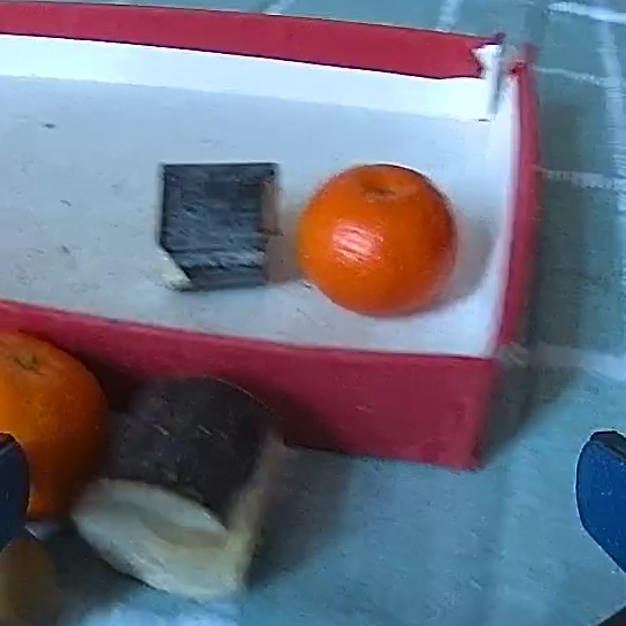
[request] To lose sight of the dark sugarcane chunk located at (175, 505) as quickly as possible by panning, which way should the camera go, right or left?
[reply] Right.
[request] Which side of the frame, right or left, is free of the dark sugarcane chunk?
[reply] Right.
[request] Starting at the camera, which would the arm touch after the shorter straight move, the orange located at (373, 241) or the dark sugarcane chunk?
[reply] The dark sugarcane chunk.
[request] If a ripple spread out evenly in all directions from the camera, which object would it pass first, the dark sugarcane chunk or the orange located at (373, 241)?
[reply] The dark sugarcane chunk.
